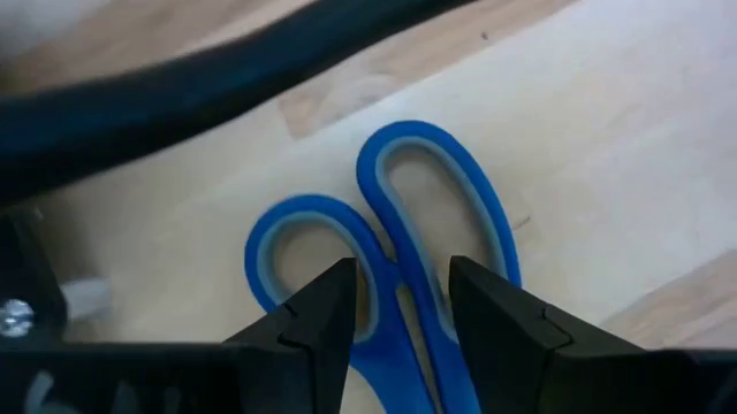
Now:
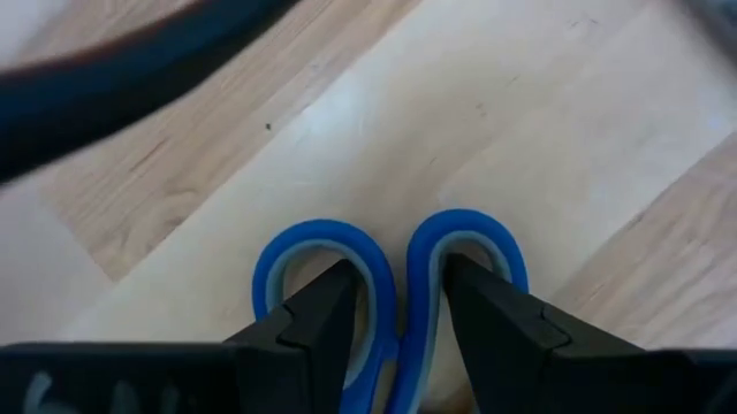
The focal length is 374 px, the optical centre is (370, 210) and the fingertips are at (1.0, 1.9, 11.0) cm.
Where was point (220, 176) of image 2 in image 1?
[433, 66]
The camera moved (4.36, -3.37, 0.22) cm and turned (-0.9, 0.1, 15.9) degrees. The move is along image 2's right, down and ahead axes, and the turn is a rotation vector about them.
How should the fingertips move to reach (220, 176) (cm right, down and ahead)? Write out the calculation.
Same point in image 1: (433, 66)
Lens distortion: small
With the camera's turn undone = (433, 66) rotated by (0.9, -0.1, -15.9) degrees = (390, 48)
Shift in x = 390 - 220 = 170 px
Pixels from centre = 390 - 370 = 20 px
Depth = (focal length * move right - pixels from centre * move ahead) / shift = (374 * 4.36 - 20 * 0.22) / 170 = (1630.64 - 4.4) / 170 = 1626.24 / 170 = 9.6 cm
Right of the camera = (x - centre x) * depth / focal length = (220 - 370) * 9.6 / 374 = -3.9 cm
Down from the camera = (y - centre y) * depth / focal length = (176 - 210) * 9.6 / 374 = -0.9 cm
Offset = (right, down, depth) - fingertips = (-3.9, -0.9, 9.6) - (1.0, 1.9, 11.0) = (-4.9, -2.8, -1.4) cm
Between the fingers? no
